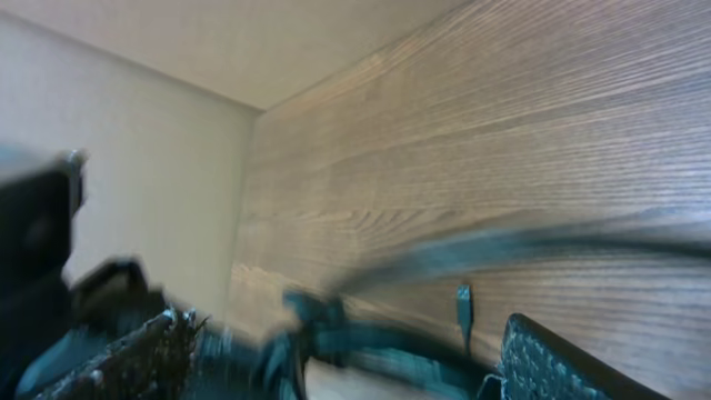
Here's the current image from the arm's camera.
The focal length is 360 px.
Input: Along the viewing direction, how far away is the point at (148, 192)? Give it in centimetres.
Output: 81.4 centimetres.
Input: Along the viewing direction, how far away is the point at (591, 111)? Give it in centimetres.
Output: 30.5 centimetres.
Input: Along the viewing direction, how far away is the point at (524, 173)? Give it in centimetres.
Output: 34.2 centimetres.
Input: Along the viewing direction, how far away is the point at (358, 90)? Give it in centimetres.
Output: 59.5 centimetres.
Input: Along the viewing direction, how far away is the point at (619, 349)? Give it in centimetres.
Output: 26.0 centimetres.
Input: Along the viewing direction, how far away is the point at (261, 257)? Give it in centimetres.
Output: 77.5 centimetres.
